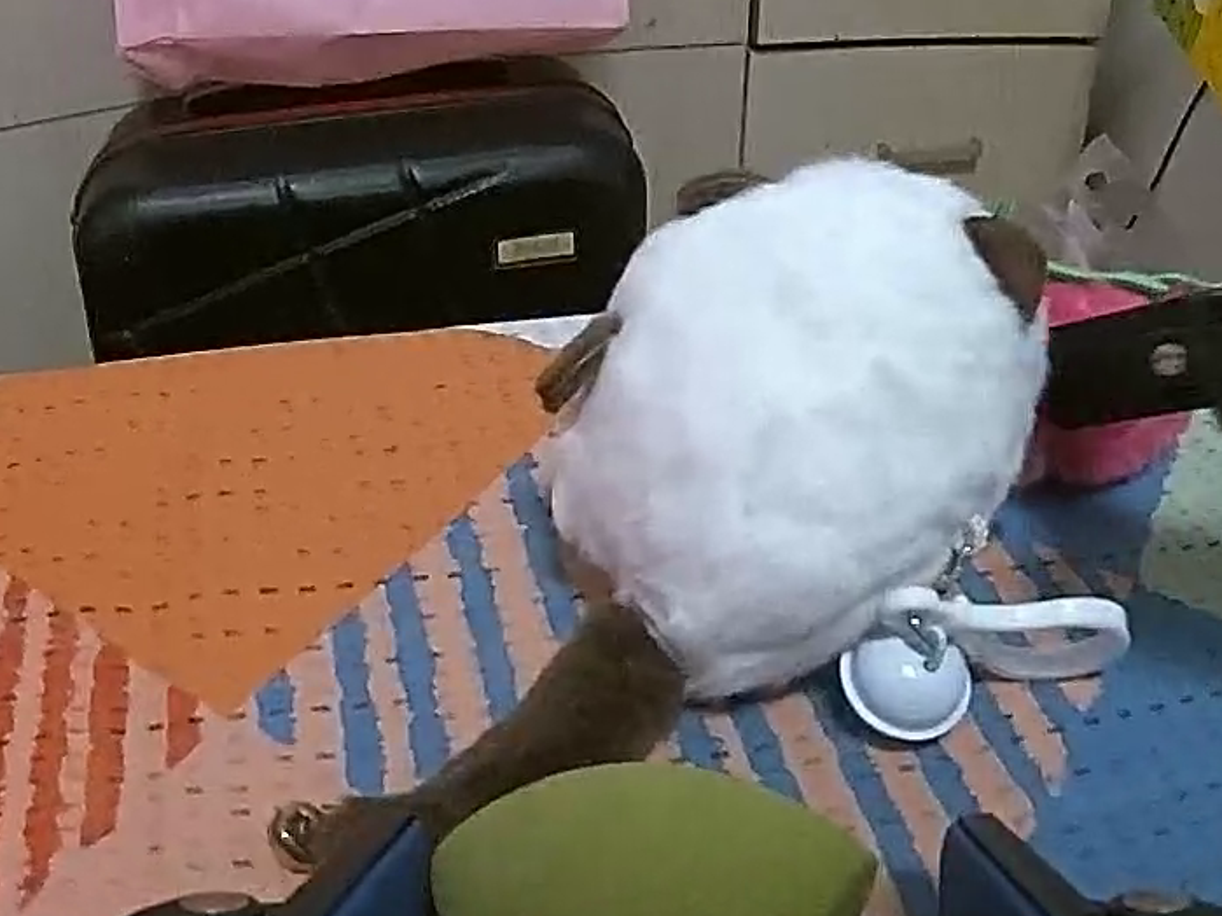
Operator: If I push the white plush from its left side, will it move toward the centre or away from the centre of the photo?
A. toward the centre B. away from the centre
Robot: B
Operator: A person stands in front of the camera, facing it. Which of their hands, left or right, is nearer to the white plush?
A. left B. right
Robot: A
